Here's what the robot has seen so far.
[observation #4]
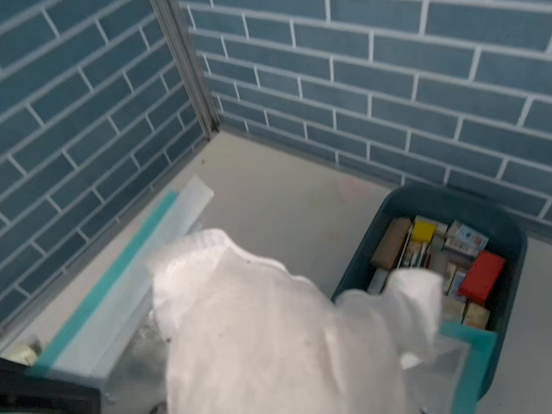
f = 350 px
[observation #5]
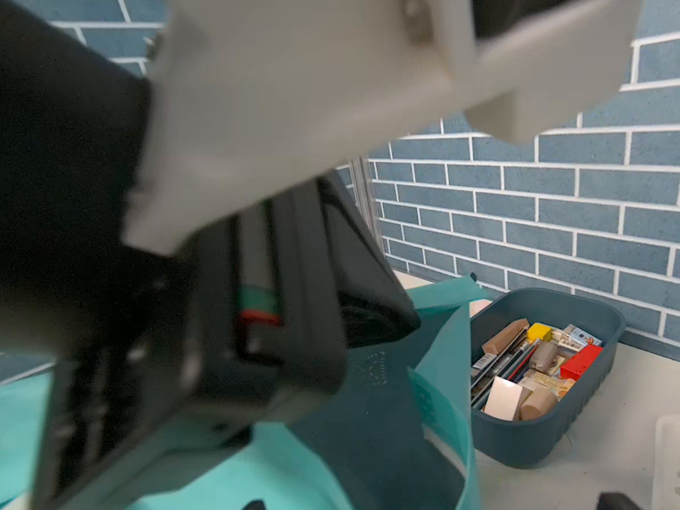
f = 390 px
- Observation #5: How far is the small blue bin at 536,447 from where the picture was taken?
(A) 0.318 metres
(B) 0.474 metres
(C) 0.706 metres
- A
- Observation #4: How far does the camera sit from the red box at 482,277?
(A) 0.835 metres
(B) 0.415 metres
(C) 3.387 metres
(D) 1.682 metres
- B
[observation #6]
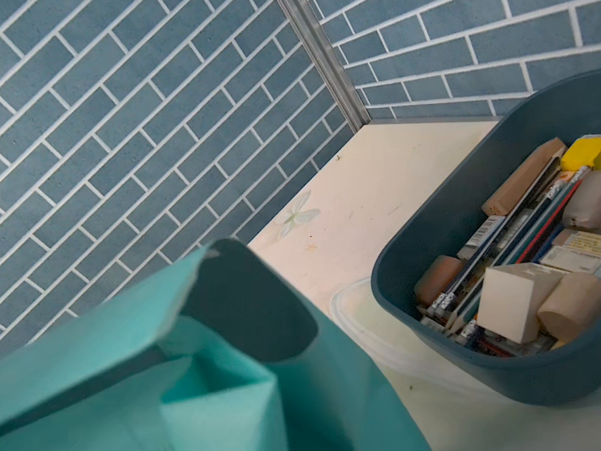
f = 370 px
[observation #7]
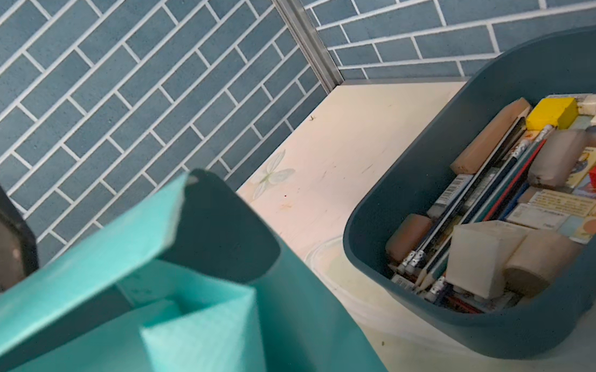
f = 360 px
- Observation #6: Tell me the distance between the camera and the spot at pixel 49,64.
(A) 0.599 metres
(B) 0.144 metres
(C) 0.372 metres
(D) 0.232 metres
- A
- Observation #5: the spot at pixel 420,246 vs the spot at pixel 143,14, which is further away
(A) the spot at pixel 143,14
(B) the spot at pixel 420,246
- B
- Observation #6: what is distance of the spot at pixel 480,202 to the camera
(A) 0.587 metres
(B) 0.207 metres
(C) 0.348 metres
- C
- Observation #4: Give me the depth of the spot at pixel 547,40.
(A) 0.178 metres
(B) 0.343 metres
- B
